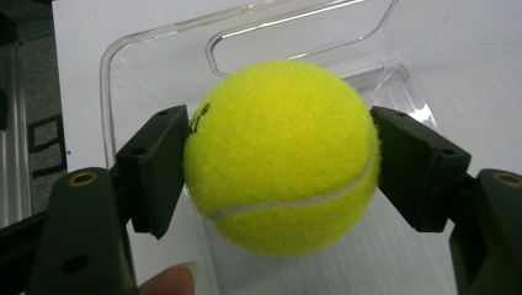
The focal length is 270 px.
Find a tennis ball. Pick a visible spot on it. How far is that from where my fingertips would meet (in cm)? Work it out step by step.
Where the fingertips would meet: at (272, 136), depth: about 10.8 cm
Tennis ball: at (281, 160), depth: about 7.8 cm
Ahead = object depth - fingertip depth = 7.8 - 10.8 = -3.0 cm
Right of the fingertips: about 0.1 cm
Down from the fingertips: about 0.8 cm
Distance = sqrt(ahead^2 + right^2 + down^2) = sqrt((-3.0)^2 + 0.1^2 + 0.8^2) = 3.1 cm
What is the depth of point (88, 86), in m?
0.184
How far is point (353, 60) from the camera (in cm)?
17.2
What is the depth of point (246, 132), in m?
0.081
